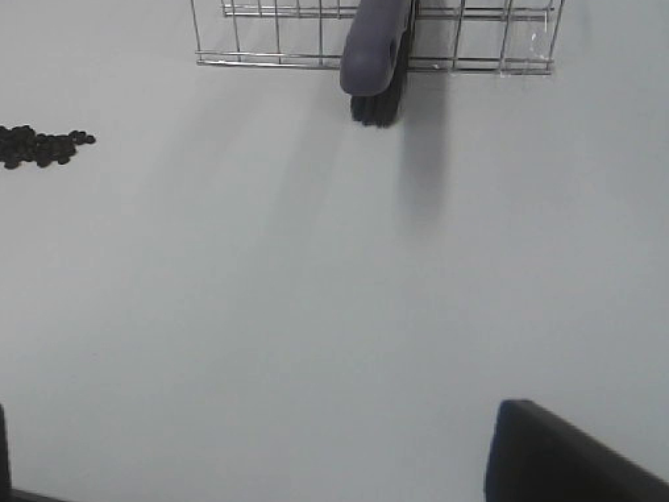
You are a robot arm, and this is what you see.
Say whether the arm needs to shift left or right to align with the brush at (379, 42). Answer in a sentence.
From the hand's current position, the brush at (379, 42) is to the right.
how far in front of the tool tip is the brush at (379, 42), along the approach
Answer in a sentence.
The approach depth from the fingertips to the brush at (379, 42) is about 271 millimeters.
